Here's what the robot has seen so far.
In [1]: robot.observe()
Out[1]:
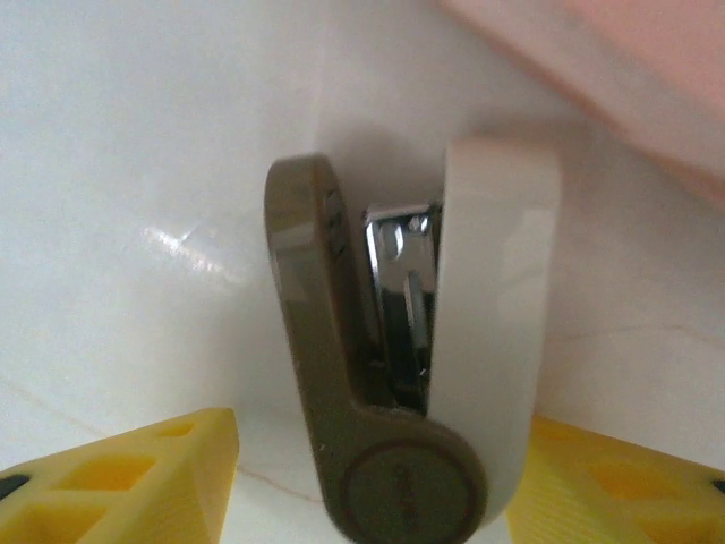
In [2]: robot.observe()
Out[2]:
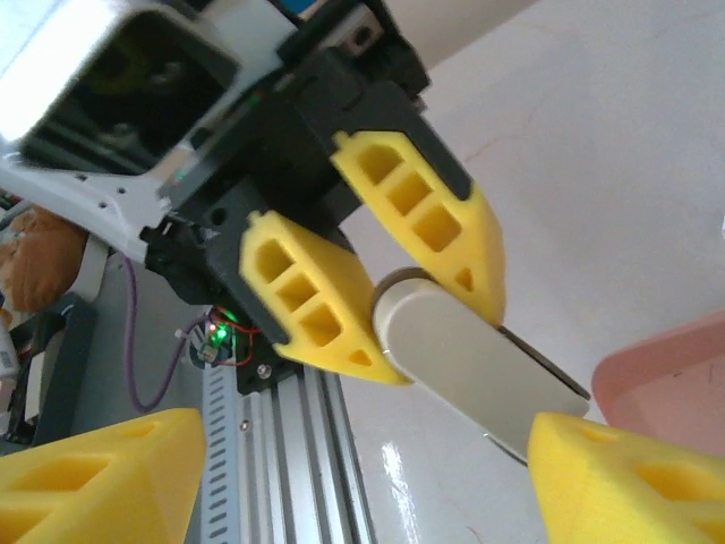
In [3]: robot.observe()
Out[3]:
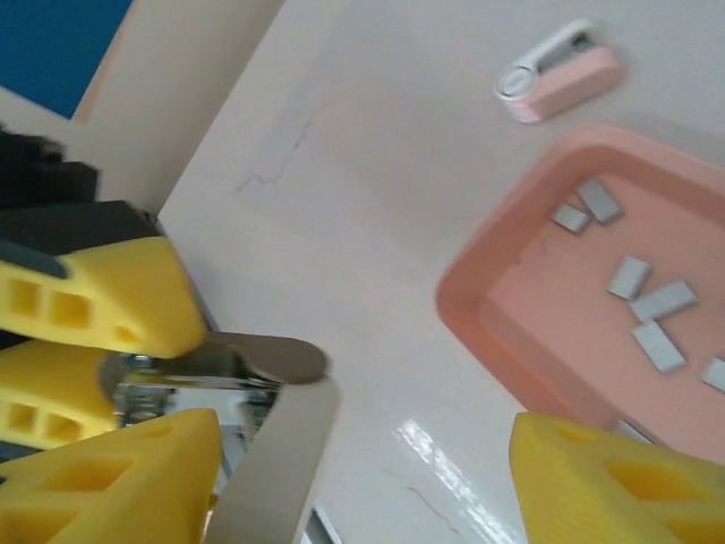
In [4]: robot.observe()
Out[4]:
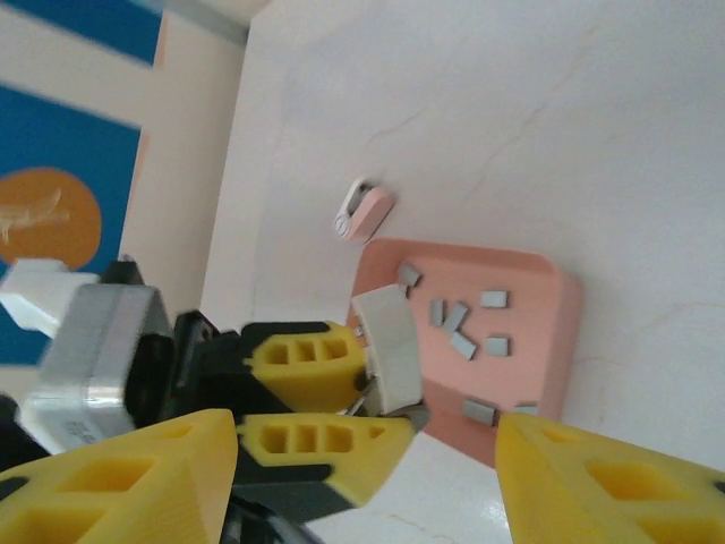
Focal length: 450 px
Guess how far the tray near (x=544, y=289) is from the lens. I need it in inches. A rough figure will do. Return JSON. {"result_in": 12}
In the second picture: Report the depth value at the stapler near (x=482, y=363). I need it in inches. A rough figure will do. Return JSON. {"result_in": 4}
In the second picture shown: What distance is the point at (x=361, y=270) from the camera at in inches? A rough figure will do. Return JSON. {"result_in": 6}
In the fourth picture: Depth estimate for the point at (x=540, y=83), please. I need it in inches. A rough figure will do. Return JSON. {"result_in": 13}
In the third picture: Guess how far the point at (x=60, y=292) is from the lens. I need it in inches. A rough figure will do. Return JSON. {"result_in": 5}
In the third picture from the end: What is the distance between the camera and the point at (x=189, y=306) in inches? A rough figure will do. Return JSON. {"result_in": 22}
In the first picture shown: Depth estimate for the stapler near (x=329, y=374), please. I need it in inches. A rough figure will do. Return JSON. {"result_in": 3}
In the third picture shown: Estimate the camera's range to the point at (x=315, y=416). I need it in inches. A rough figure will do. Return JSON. {"result_in": 4}
